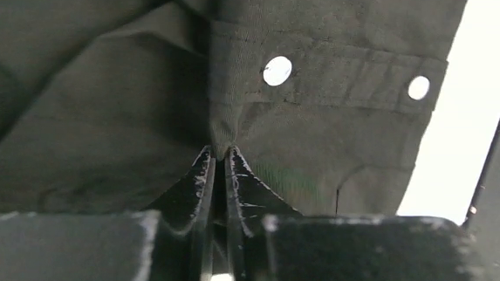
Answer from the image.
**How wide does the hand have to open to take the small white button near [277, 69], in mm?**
13 mm

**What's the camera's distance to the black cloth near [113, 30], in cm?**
13.5 cm

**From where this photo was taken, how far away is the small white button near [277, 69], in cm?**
13.7 cm

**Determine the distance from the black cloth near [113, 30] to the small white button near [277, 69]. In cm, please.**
6.7 cm

